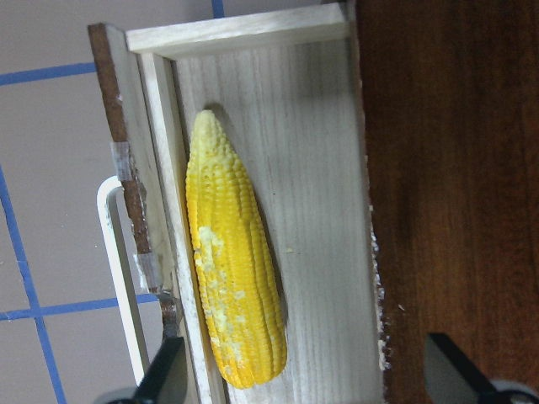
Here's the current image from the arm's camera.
Q: how much to move the arm left or right and up or down so it lines up with the pulled-out drawer at (320, 167)
(Unit: cm) A rough figure will do. Leave out the unit. Count left and down as positive.
A: -2, -7
Q: If the end effector travels 5 cm straight along where it's pointed, does it stop short of the corn at (236, 286)? Write 1 for yes and 0 for no.
A: 1
Q: From the tips of the fingers, how far forward along the approach axis is the pulled-out drawer at (320, 167) in cm? A rough figure will do. Leave out the unit.
A: 14
Q: can u tell if the corn at (236, 286) is left or right of gripper
A: left
